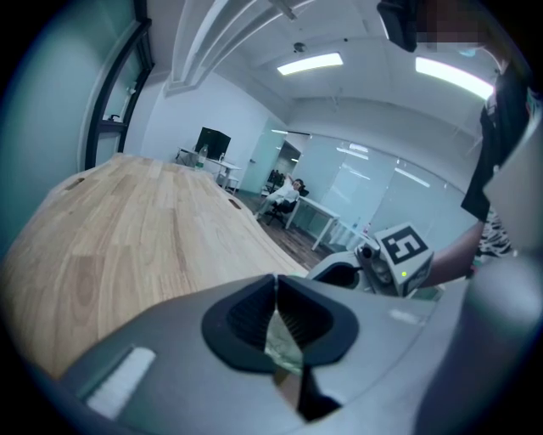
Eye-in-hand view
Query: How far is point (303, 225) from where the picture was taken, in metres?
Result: about 3.264 m
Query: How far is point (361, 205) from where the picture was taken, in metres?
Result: about 2.411 m
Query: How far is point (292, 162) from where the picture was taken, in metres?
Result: about 4.004 m
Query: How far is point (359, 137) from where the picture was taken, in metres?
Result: about 2.428 m
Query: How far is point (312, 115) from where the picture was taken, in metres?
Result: about 3.210 m
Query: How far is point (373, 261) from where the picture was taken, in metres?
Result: about 0.151 m
